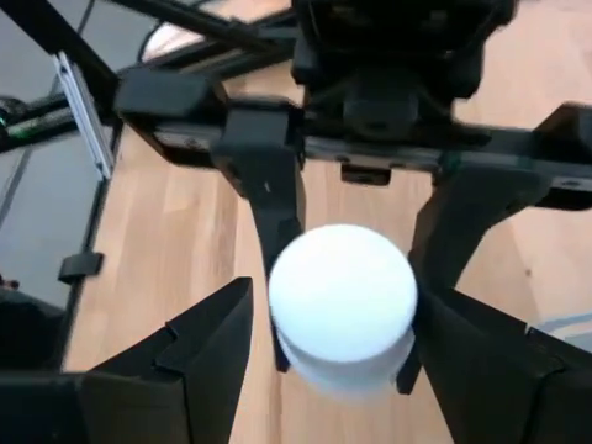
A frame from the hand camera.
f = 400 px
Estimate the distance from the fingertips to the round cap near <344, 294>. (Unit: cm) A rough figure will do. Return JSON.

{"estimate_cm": 2}

